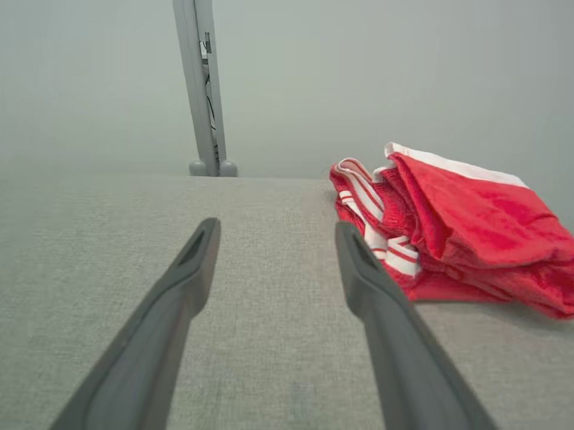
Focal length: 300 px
Which would the camera see as farther away: the surface at (45, 396) or the surface at (511, 297)?
Answer:
The surface at (511, 297)
Checking: how far is the surface at (373, 294) from the surface at (45, 396)?
Answer:
20.4 centimetres
Estimate the camera's range to the surface at (428, 217).
Answer:
21.9 centimetres
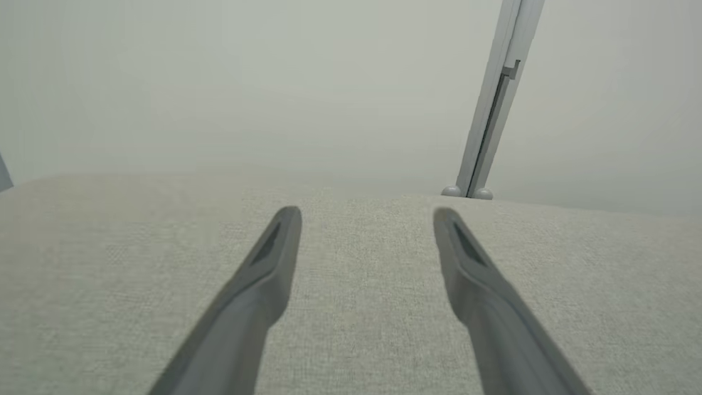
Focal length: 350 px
Which would the camera see as farther away: the surface at (478, 9) or the surface at (374, 260)?
Answer:
The surface at (478, 9)
Checking: how far is the surface at (323, 208) from the surface at (104, 369)?
Answer:
22.8 centimetres
Estimate the camera's range to the surface at (544, 293).
Answer:
27.3 centimetres
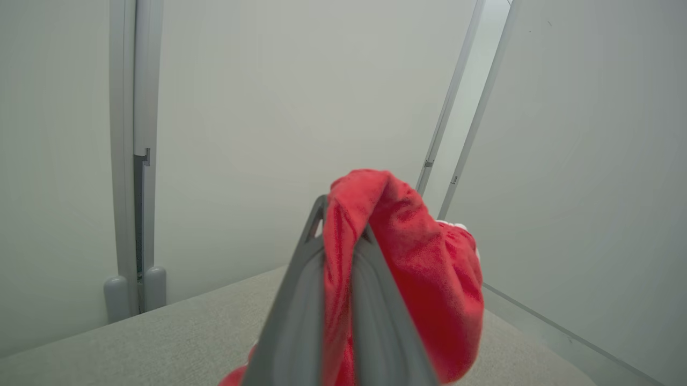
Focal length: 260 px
Which would the camera see as farther away: the surface at (298, 225) or the surface at (191, 249)?
Answer:
The surface at (298, 225)
Checking: how far is the surface at (488, 220) from the surface at (318, 151)?
Answer:
73.1 centimetres
Estimate the camera's range to the surface at (318, 151).
Answer:
76.4 centimetres
